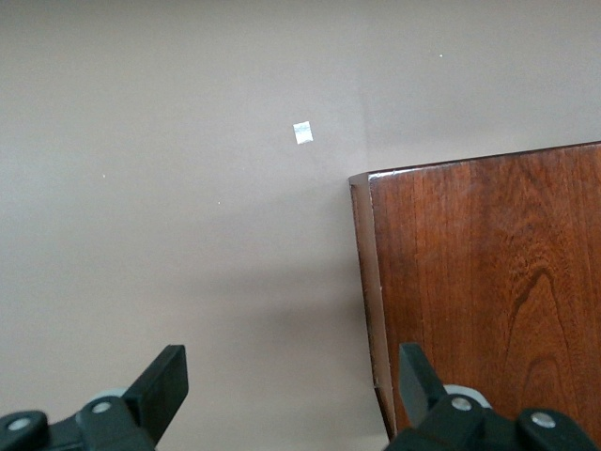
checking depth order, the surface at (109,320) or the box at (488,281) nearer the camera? The nearer one is the box at (488,281).
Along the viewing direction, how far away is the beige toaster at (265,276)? I can't find the beige toaster in this picture.
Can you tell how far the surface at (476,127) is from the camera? About 0.537 metres from the camera.
